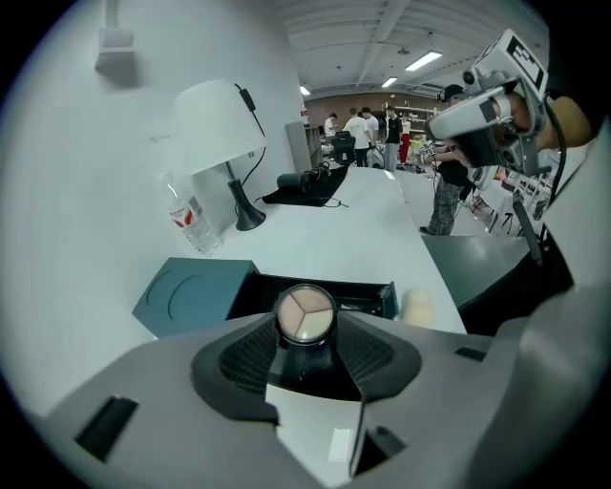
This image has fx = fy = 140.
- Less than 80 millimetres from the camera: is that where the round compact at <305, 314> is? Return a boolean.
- false
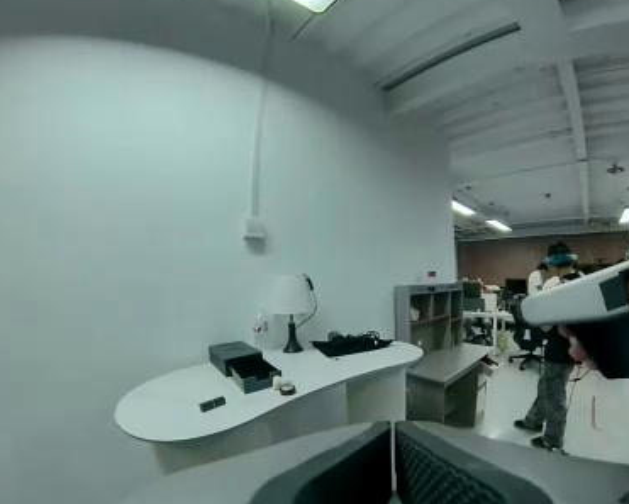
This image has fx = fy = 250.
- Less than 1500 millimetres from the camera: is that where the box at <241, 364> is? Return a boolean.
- true
